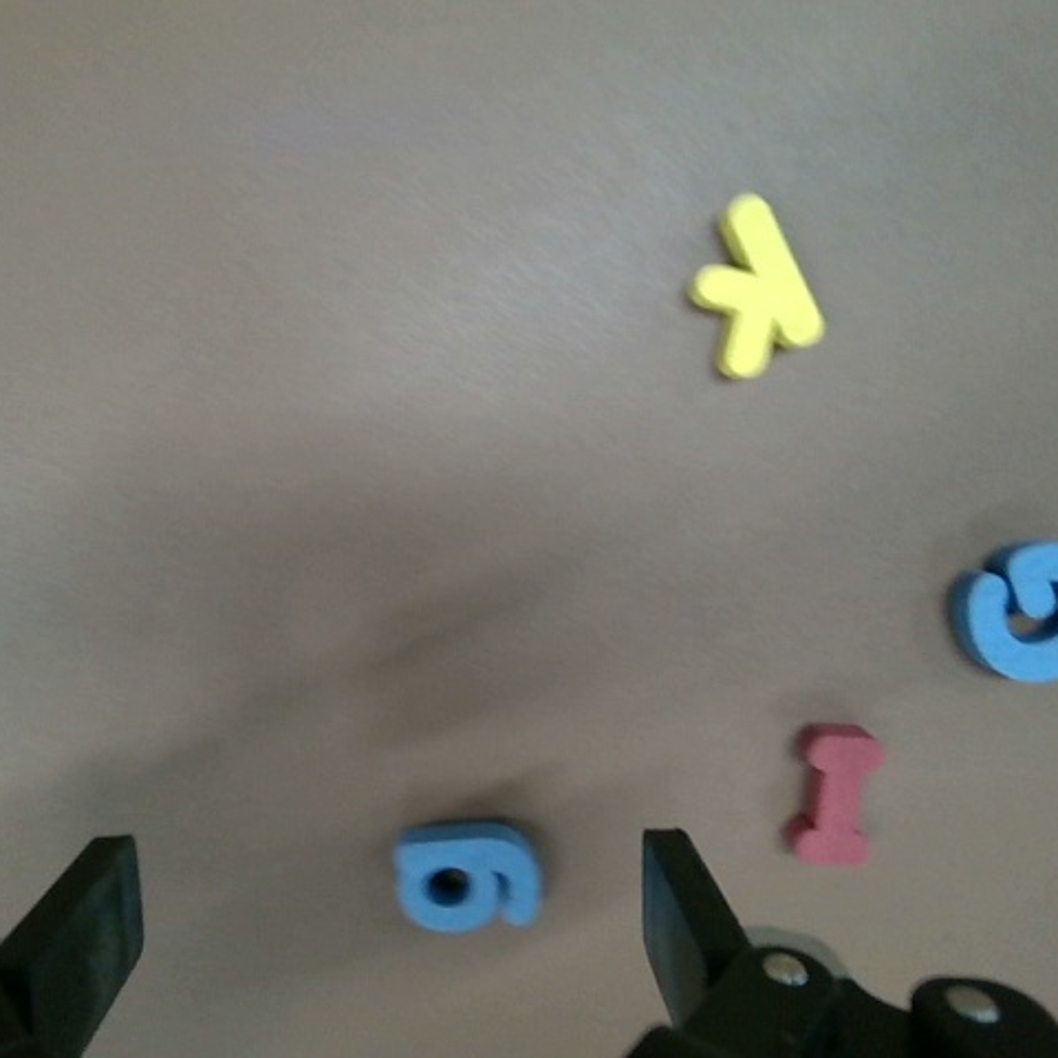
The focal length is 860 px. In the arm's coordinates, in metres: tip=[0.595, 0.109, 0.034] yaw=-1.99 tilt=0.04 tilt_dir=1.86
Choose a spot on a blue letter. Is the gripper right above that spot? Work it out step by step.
Blue letter: pixel (466, 876)
Spot straight below the gripper: (407, 760)
Error right in the picture: about 0.014 m
Error up in the picture: about -0.029 m
Picture right, in the arm's axes = (cos(yaw), sin(yaw)) = (cos(-1.99), sin(-1.99)) = (-0.407, -0.913)
Picture up, in the arm's axes = (-sin(yaw), cos(yaw)) = (0.913, -0.407)
Move = error right * picture right + error up * picture up = 0.014 * (-0.407, -0.913) + (-0.029) * (0.913, -0.407) = (-0.032, -0.001) m
Goal = tip + move = (0.595, 0.109) + (-0.032, -0.001) = (0.563, 0.108) m
Distance to move = sqrt((-0.032)^2 + (-0.001)^2) = 0.032 m
Lined up (within 0.02 m)? 0.032 >= 0.02, so no
